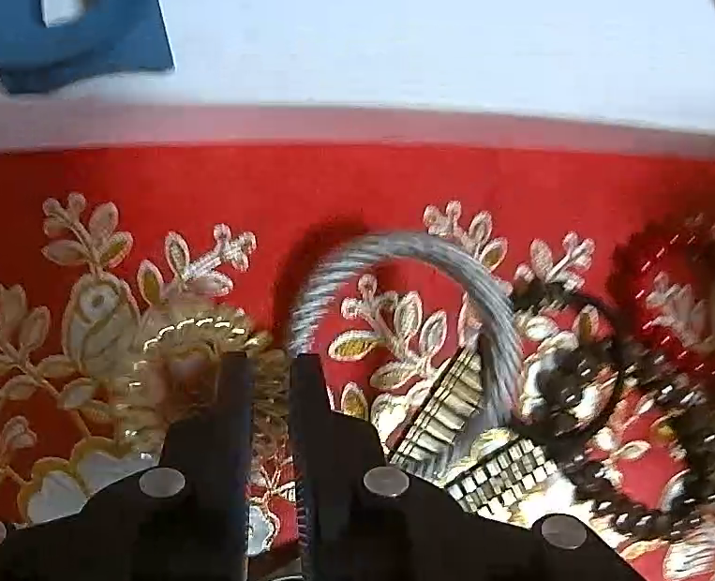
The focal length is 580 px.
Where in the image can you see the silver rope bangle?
[405,245]

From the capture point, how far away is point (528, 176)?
170 millimetres

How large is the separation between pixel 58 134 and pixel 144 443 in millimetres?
82

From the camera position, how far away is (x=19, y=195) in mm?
134

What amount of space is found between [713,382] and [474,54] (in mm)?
140

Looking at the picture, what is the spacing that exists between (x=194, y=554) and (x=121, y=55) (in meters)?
0.124

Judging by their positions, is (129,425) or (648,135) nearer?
(129,425)

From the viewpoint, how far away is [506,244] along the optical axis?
0.164 m

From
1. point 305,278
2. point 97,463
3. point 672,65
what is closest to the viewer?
point 97,463

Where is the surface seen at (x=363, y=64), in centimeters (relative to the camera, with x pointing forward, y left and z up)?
(16.2, -0.3, 6.6)

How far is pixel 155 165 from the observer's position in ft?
0.473

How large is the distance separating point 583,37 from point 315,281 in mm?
136

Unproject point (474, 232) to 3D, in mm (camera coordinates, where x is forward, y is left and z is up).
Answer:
(162, -34, 16)

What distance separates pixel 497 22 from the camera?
0.177 metres

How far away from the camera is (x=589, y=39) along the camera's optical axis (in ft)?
0.613

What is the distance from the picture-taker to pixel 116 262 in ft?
0.451

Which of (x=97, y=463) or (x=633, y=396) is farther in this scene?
(x=633, y=396)

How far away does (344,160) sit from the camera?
0.157 metres
